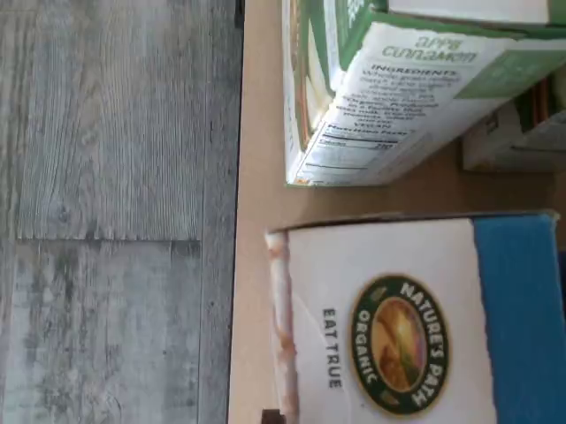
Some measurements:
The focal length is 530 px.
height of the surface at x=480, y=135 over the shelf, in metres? approximately 0.039 m
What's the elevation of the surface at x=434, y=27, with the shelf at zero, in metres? approximately 0.203 m
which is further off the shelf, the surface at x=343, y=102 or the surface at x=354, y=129 the surface at x=343, y=102
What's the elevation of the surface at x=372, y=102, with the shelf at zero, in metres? approximately 0.153 m
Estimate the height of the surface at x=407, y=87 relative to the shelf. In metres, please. approximately 0.168 m
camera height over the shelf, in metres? approximately 0.323 m
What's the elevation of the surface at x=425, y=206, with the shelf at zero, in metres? approximately 0.000 m
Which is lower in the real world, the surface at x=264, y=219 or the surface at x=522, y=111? the surface at x=264, y=219
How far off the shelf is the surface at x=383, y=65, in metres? approximately 0.181 m
